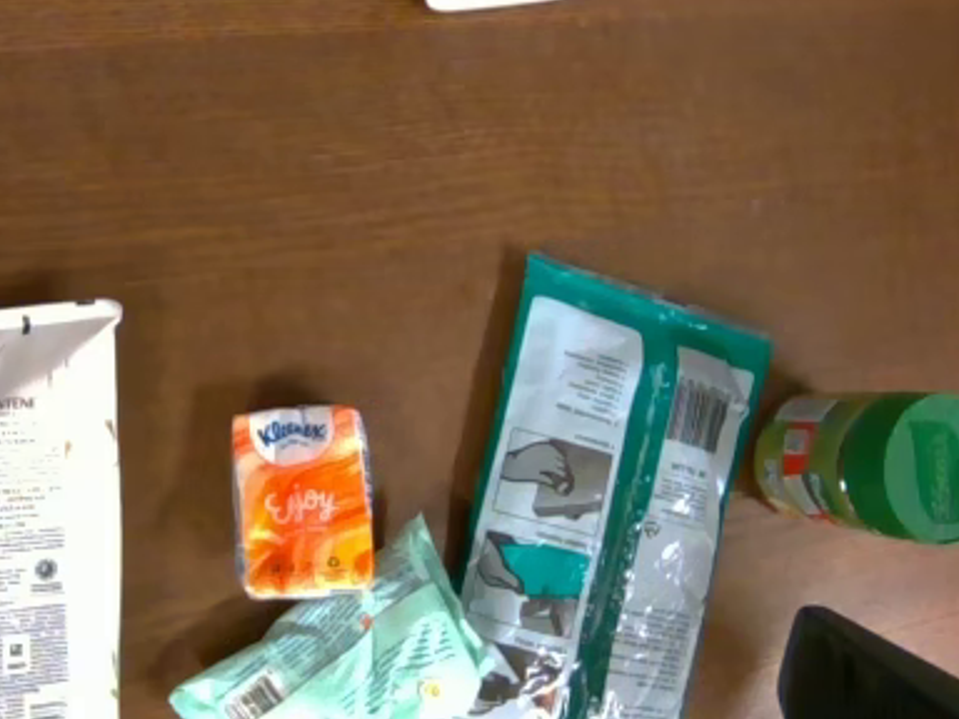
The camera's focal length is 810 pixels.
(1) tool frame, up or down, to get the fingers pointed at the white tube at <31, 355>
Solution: Down.
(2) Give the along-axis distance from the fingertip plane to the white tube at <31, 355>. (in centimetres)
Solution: 21.0 cm.
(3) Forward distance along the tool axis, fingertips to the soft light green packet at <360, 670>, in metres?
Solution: 0.172 m.
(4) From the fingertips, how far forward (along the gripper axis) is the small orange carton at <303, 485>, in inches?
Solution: 8.1 in.
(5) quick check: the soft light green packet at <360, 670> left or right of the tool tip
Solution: Left.
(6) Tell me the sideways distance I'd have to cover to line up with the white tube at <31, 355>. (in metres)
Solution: 0.136 m to the left.
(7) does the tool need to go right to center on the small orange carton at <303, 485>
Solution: No.
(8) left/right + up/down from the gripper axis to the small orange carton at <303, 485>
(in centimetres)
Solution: 3.4 cm to the left, 11.5 cm down.
